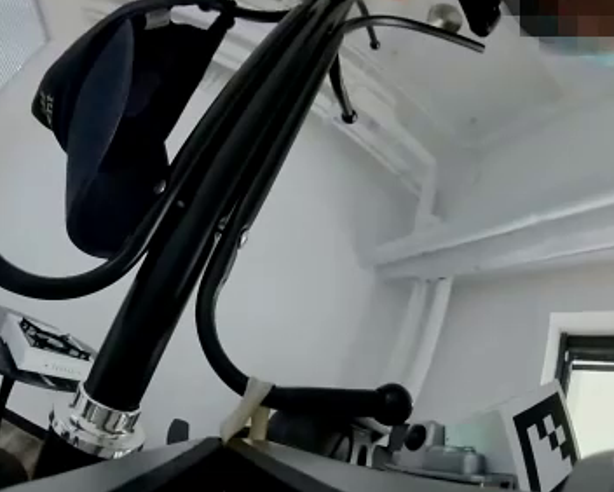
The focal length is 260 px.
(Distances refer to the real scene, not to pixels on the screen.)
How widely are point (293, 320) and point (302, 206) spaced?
78.2 centimetres

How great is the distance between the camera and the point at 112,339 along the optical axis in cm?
9.5

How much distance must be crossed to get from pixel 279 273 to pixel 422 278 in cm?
97.9

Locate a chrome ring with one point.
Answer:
(93, 417)

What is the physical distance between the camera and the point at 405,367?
155.7 cm

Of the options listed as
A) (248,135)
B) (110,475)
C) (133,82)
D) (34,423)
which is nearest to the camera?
(110,475)

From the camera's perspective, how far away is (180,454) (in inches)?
2.70

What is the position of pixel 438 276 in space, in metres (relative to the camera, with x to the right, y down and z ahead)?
(0.855, 0.167, 1.735)

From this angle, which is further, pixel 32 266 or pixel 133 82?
pixel 32 266

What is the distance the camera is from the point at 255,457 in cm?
7.5

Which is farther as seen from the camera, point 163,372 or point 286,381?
point 286,381

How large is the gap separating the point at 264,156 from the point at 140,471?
16.7cm

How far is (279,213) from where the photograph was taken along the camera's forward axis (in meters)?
1.803

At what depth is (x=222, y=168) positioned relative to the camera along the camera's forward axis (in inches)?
5.63

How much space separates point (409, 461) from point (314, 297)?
1.663m

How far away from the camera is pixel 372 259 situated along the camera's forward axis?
2.020 metres

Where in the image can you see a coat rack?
(187, 215)

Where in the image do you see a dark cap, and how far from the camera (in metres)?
(107, 109), 0.101 metres

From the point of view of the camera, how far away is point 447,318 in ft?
5.616

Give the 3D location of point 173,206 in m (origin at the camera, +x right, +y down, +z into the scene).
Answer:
(-0.066, -0.022, 0.124)
